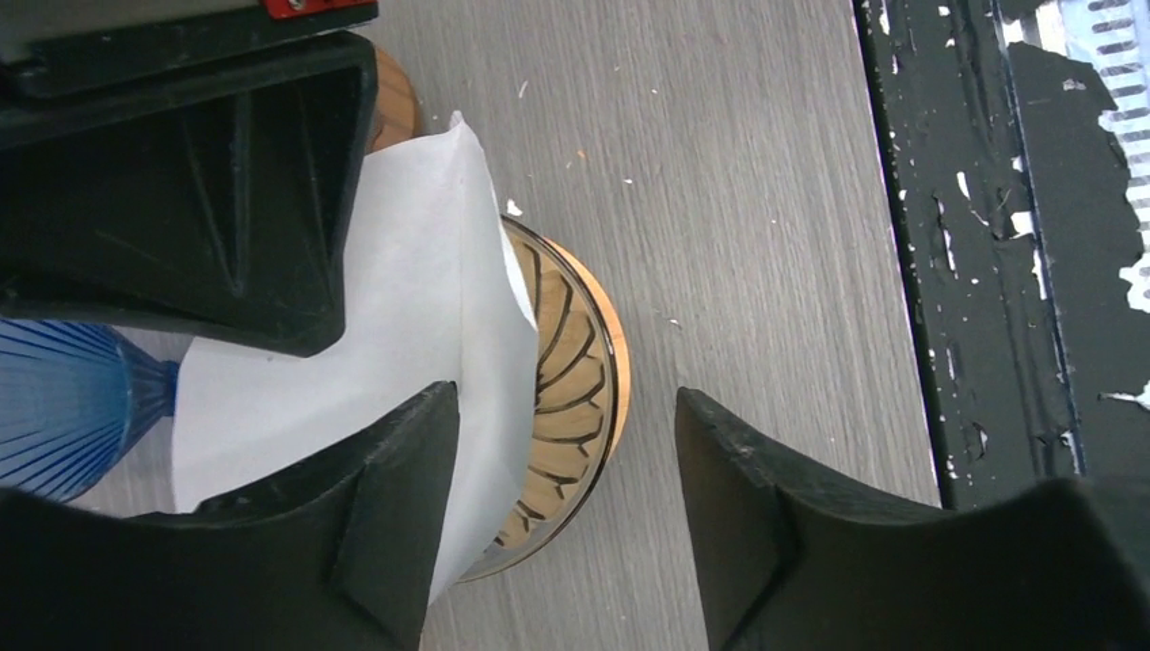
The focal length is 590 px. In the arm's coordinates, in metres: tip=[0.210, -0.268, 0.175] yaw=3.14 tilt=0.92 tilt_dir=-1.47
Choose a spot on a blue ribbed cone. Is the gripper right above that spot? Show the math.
Blue ribbed cone: at (86, 387)
Going straight down, the gripper lands at: (589, 387)
Error right in the image ≈ -0.273 m
Error up in the image ≈ -0.005 m
Image right, in the arm's axes = (cos(yaw), sin(yaw)) = (cos(3.14), sin(3.14)) = (-1.000, 0.002)
Image up, in the arm's axes = (-sin(yaw), cos(yaw)) = (-0.002, -1.000)
Move = error right × image right + error up × image up = -0.273 × (-1.000, 0.002) + (-0.005) × (-0.002, -1.000) = (0.273, 0.004) m
Target = tip + move = (0.210, -0.268) + (0.273, 0.004) = (0.483, -0.264) m
Distance to move = √(0.273² + 0.004²) = 0.273 m
Lined up (within 0.02 m)? 0.273 ≥ 0.02, so no
